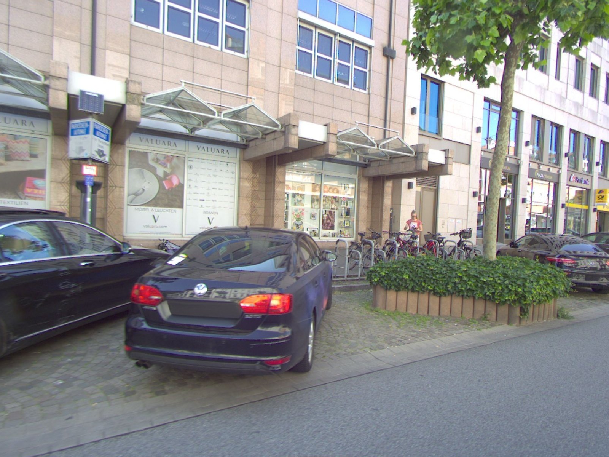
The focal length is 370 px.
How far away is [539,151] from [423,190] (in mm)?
10975

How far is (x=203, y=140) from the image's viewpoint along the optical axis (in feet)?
40.9

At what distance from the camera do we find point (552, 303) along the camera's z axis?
7.53 metres

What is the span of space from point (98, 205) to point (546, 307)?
11922 mm

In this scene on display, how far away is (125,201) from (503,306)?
10.4m

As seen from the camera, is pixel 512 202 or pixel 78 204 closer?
pixel 78 204

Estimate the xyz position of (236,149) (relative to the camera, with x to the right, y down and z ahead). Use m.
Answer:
(-2.38, -2.63, 13.14)

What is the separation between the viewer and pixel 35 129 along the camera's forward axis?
33.4 ft

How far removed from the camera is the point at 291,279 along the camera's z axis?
3710mm

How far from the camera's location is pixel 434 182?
1871 centimetres

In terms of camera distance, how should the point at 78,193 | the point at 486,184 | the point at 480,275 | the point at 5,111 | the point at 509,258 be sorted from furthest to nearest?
the point at 78,193, the point at 5,111, the point at 509,258, the point at 486,184, the point at 480,275

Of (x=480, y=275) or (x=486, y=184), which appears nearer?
(x=480, y=275)

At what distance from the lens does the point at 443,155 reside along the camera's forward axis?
1391 cm

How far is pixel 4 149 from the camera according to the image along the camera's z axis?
389 inches

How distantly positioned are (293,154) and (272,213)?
7.79 feet

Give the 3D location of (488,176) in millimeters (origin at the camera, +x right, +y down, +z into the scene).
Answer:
(3574, -967, 7197)

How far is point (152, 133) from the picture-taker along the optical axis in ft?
38.4

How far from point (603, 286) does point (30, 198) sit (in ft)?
49.8

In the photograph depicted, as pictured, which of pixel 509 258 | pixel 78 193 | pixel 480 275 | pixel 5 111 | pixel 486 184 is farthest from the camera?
pixel 78 193

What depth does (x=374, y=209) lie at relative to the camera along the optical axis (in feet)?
55.6

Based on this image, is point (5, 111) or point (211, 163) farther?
point (211, 163)

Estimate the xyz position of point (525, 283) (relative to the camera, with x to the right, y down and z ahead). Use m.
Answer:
(3.64, 0.87, 6.08)

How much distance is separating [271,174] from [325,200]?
3.04m
